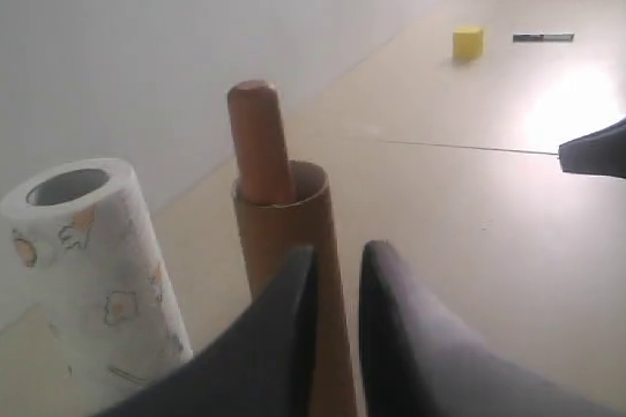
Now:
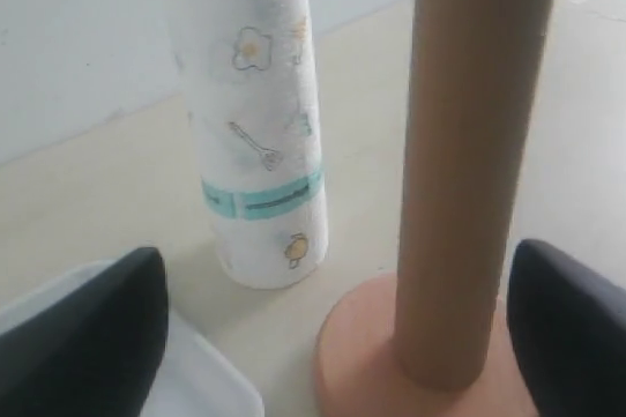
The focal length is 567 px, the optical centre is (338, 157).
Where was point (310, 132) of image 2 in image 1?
[181, 347]
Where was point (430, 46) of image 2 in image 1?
hidden
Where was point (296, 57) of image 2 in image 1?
[158, 296]
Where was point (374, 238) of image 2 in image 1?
hidden
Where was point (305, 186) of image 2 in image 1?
hidden
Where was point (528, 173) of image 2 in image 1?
hidden
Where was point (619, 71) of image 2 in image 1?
[415, 191]
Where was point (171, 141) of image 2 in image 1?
[36, 366]
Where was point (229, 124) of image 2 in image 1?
[108, 369]
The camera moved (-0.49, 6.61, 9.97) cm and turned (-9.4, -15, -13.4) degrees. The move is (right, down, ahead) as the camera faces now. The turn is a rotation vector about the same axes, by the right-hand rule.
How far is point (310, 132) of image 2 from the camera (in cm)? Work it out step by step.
Match in image 1: (181, 347)
Lens distortion: small
Without the rotation = (181, 347) rotated by (9.4, 15, 13.4) degrees = (309, 221)
Disparity in y = 221 - 132 = 89 px
Pixels from centre = 221 - 157 = 64 px
Depth = (focal length * move down - pixels from centre * move ahead) / disparity = (567 * 6.61 - 64 * 9.97) / 89 = (3747.87 - 638.08) / 89 = 3109.79 / 89 = 34.9 cm
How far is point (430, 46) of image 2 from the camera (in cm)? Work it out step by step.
Match in image 1: hidden, so can't triangulate
Depth ≈ 20.9 cm
